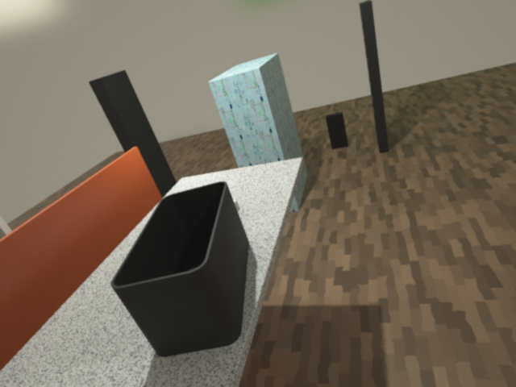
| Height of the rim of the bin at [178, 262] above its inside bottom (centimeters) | 19.8 |
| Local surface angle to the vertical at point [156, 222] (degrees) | 0 |
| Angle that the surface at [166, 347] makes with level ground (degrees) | 90 |
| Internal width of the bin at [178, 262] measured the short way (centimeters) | 18.9 |
